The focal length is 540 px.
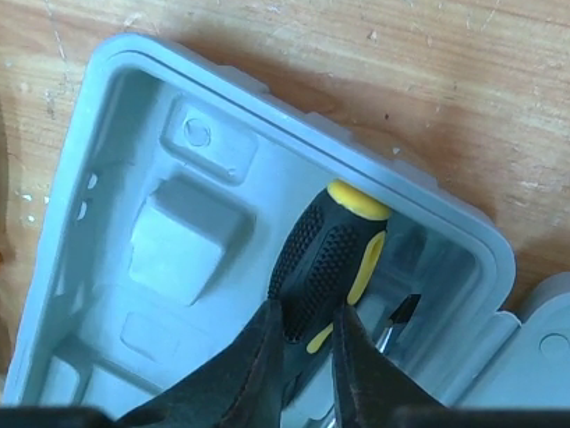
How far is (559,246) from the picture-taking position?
14.6cm

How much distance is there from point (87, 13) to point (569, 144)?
13.9 centimetres

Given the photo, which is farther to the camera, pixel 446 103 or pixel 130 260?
pixel 130 260

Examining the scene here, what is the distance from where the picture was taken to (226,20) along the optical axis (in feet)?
0.50

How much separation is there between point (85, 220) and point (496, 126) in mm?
119

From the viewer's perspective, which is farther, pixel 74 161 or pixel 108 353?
pixel 108 353

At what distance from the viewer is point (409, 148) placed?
5.88 inches

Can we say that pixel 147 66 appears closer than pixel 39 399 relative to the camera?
Yes

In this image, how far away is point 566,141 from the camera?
13.7 cm

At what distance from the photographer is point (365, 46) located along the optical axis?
144 mm

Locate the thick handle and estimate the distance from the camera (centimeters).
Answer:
(324, 257), 13.7 centimeters

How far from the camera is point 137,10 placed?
15.8cm

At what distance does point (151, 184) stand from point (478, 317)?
103 mm

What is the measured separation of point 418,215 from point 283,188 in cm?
4.5

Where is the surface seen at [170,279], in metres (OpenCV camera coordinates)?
(-0.034, 0.020, 0.165)

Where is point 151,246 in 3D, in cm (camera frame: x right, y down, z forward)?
(-3.9, 1.0, 16.2)

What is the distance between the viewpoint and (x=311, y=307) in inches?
5.60

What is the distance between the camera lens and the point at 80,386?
0.20m
